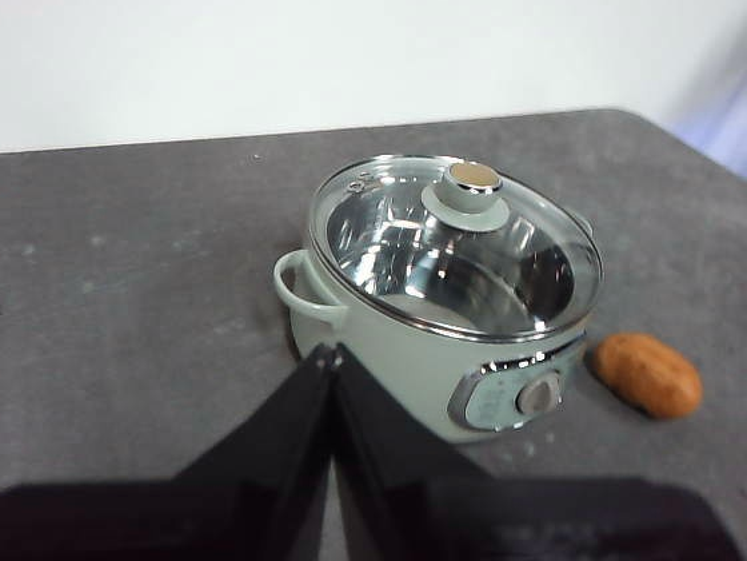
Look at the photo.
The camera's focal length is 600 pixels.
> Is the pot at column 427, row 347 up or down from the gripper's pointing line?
down
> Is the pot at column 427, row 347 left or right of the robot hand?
right
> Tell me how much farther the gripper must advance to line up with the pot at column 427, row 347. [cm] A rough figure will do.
24
